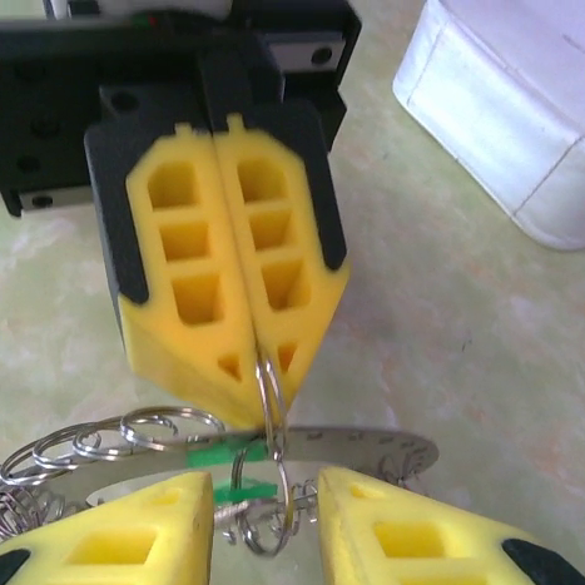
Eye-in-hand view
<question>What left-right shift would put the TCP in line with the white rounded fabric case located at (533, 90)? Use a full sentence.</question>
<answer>The sideways correction needed to align the end effector with the white rounded fabric case located at (533, 90) is 8.3 inches right.</answer>
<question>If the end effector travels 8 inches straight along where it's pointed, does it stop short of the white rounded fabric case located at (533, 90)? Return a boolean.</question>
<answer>true</answer>
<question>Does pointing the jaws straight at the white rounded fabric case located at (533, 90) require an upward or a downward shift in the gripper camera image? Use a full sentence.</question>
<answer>Going by the hand-eye camera, the hand must shift toward the white rounded fabric case located at (533, 90) up.</answer>
